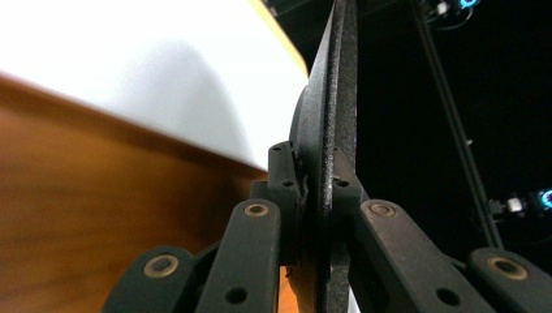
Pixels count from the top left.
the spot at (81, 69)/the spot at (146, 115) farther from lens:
the spot at (146, 115)
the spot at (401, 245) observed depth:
6.0 cm
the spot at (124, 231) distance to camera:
13.6 cm
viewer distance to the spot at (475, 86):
115.3 cm
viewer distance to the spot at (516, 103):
109.2 cm
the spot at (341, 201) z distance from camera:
7.9 cm
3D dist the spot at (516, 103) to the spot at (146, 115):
138.3 cm
